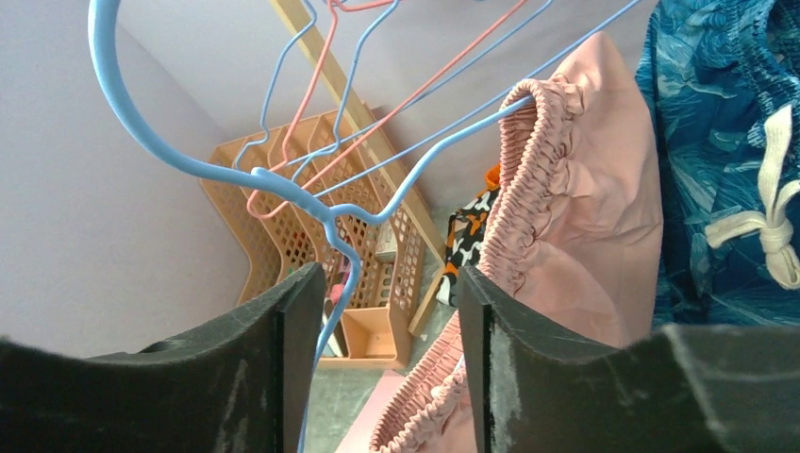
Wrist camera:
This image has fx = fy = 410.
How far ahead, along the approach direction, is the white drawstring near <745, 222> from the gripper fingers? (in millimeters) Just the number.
96
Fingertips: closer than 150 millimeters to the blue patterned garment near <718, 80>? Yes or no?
no
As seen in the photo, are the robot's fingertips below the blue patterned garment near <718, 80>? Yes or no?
yes
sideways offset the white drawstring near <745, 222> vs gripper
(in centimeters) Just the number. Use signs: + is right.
+23.3
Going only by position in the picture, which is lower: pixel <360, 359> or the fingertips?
pixel <360, 359>
